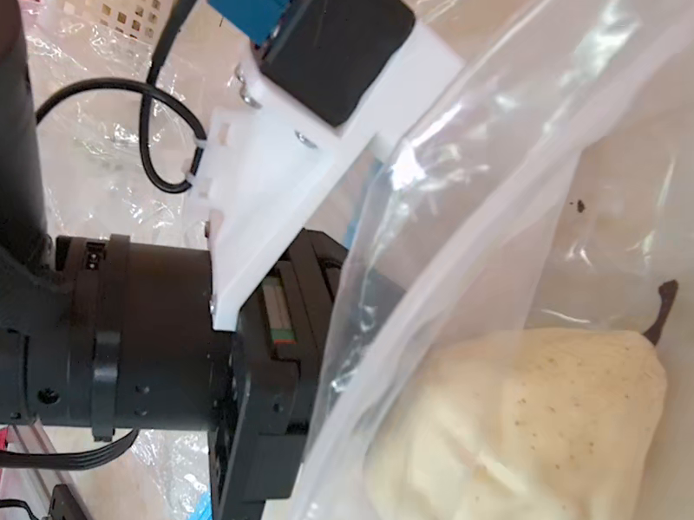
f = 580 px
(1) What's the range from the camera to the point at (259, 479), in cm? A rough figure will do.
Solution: Looks like 15 centimetres.
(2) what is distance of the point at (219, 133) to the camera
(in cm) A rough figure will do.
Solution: The depth is 15 centimetres.
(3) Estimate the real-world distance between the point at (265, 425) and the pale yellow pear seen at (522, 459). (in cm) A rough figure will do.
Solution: Roughly 6 centimetres in a straight line.
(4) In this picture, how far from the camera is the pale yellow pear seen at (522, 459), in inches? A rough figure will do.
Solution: Approximately 6 inches.
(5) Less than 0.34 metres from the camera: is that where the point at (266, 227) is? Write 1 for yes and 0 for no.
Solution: 1
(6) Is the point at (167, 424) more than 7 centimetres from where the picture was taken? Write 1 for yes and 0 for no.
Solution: 1
